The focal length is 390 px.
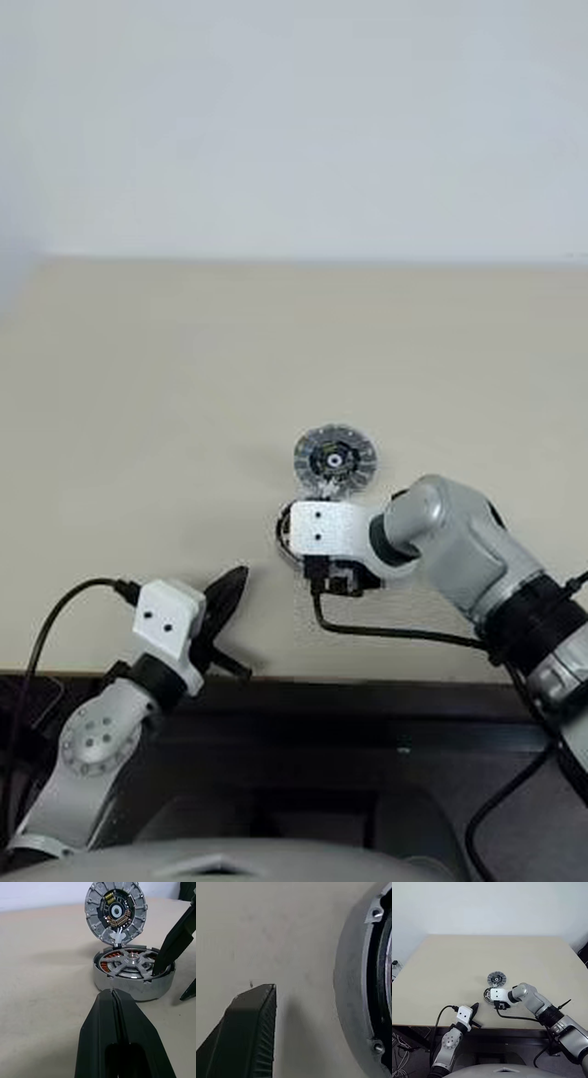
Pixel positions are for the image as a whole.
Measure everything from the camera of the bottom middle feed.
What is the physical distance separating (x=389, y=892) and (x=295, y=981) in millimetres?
42

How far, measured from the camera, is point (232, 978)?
127 millimetres

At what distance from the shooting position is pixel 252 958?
0.420 feet

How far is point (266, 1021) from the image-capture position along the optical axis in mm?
84

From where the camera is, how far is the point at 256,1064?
2.72 inches

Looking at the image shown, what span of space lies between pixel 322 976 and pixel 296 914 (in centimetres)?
2.3

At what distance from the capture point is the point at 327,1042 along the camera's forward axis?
0.133m

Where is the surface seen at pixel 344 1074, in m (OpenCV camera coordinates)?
(0.017, 0.032, 0.135)

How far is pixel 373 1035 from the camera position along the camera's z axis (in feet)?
0.330

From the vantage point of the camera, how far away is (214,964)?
0.126 m

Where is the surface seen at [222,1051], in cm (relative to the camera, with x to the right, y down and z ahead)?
(-1.3, 1.3, 7.0)

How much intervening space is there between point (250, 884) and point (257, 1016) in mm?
64

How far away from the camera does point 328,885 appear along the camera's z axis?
5.25 inches

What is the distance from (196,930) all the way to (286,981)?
34 mm

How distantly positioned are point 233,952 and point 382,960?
0.048m

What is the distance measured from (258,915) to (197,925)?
0.020m

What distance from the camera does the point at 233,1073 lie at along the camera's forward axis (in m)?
0.066

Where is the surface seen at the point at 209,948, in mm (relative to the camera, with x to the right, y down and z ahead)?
(-28, -10, 125)
